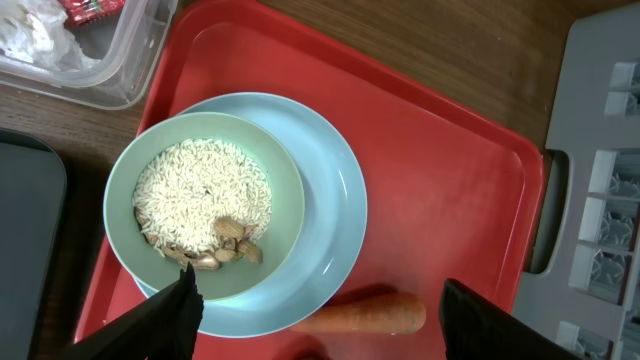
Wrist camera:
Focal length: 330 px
Looking at this image, which object is farther from the gripper's fingertips: the bowl @ (154, 269) or the red tray @ (452, 169)?
A: the red tray
B: the bowl
Answer:
A
In image coordinates, is the bowl @ (154, 269) located right or left of the plate @ (261, 311)?
A: right
B: left
Answer:
B
Does 0.2 metres of forward motion overshoot the plate @ (261, 311), in terms of where the gripper's fingertips end up?
A: No
B: Yes
Answer:
B
